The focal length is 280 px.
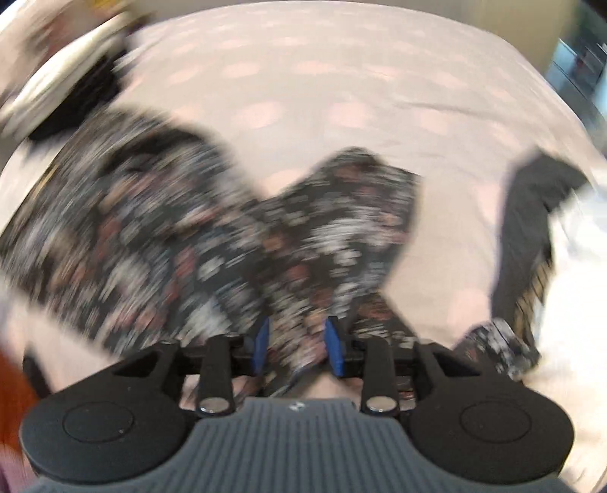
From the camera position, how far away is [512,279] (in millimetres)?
269

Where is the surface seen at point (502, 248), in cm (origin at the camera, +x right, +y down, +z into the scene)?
(25.3, -0.4, 28.9)

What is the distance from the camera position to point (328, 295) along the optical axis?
10.32 inches

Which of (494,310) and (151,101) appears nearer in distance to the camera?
(494,310)

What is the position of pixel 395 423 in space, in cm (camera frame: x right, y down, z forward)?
(2.0, 3.5, 4.8)

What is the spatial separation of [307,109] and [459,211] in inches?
10.83

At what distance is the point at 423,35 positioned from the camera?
1.848 feet

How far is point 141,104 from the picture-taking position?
0.463 meters

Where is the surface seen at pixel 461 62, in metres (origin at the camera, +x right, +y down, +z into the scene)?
(0.398, -0.467, 0.494)

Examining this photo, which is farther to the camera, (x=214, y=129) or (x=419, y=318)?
(x=214, y=129)

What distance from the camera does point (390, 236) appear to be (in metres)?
0.288

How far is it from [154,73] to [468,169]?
70.4 cm

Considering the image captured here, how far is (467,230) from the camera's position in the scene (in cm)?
30.4

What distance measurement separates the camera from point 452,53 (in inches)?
20.27

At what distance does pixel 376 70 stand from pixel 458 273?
420mm

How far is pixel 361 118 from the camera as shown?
0.393 meters

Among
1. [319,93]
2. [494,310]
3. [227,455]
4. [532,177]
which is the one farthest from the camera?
[319,93]

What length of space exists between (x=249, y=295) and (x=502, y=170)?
0.403m

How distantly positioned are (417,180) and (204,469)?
14.50 inches

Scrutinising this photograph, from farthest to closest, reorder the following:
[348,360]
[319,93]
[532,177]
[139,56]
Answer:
[139,56] > [319,93] > [532,177] > [348,360]

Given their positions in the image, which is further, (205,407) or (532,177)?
(532,177)

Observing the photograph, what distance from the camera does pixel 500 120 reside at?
39.4 centimetres

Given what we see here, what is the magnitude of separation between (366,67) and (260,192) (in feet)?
1.195
